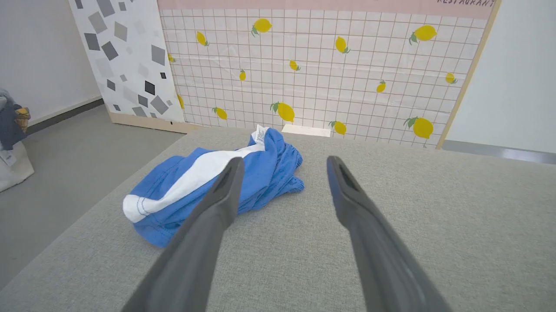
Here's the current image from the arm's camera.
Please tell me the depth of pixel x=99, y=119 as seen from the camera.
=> Roughly 146.5 cm from the viewpoint.
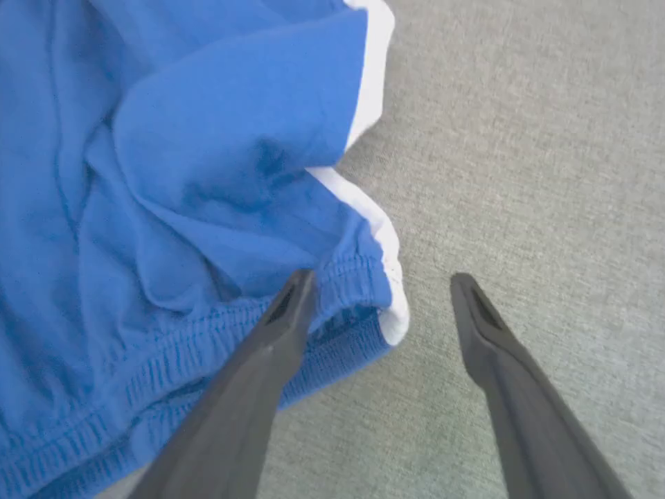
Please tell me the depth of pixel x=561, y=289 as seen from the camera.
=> Roughly 12.5 cm from the viewpoint.
